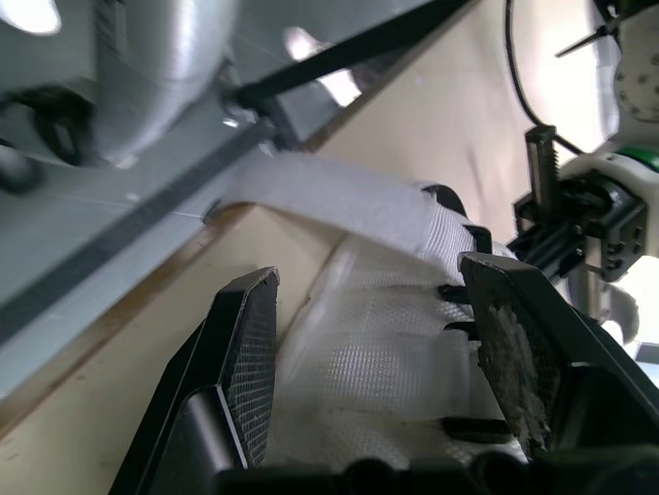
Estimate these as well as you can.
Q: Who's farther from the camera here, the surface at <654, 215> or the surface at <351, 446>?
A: The surface at <654, 215> is the farther one.
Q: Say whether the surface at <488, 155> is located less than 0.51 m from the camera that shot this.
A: Yes.
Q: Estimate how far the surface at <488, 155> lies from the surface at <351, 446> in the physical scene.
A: My estimate is 0.243 m.
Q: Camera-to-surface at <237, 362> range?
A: 0.067 m.
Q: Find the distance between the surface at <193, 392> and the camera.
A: 0.060 m.
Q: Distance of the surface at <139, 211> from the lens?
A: That's 0.773 m.
